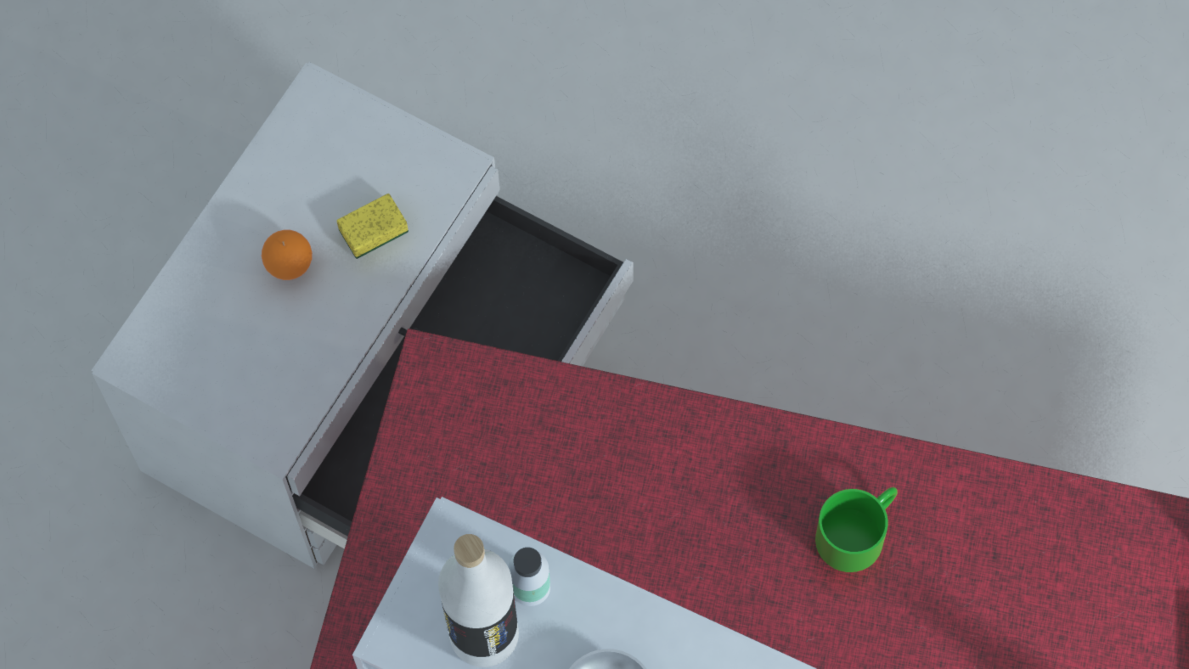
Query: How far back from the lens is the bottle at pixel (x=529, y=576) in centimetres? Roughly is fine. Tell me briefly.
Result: Around 287 centimetres.
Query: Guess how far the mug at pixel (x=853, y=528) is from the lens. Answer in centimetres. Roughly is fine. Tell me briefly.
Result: 346 centimetres or so.
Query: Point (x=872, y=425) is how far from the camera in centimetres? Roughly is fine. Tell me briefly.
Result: 416 centimetres from the camera.
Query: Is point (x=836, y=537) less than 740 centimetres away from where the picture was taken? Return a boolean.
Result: true
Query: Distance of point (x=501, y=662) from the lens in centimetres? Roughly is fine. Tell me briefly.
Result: It's about 292 centimetres away.
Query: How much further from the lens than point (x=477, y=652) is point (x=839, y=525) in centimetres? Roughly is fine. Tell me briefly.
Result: Estimated 60 centimetres.
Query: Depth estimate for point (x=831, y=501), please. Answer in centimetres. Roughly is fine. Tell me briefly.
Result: It's 342 centimetres away.
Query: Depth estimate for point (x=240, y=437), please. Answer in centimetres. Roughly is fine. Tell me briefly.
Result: I'd estimate 373 centimetres.
